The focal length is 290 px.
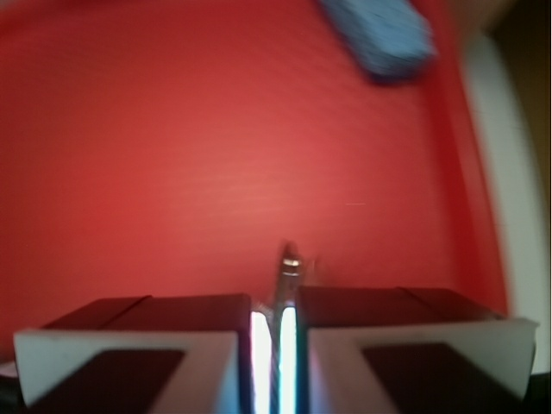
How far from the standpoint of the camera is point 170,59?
0.154 meters

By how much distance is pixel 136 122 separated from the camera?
0.151 meters

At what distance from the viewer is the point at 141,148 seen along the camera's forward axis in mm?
150

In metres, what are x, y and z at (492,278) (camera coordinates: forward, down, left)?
(0.128, 0.032, -0.110)

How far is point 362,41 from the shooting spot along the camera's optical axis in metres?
0.139

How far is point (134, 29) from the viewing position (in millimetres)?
157

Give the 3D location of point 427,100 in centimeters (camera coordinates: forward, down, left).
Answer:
(14.7, -5.9, -8.8)

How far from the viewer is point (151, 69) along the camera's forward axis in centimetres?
15.4

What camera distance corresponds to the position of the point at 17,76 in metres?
0.155

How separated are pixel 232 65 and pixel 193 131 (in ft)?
0.140

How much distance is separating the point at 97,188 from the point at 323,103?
12.9 cm

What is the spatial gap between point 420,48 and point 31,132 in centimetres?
21.4

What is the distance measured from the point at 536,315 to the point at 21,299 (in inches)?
11.17

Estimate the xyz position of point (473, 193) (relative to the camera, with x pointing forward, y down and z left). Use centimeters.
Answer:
(13.3, -0.9, -10.3)

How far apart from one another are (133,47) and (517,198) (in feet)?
0.761

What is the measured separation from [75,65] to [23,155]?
60 mm

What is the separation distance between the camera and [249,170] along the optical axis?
0.147 m

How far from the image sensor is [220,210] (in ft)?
0.478
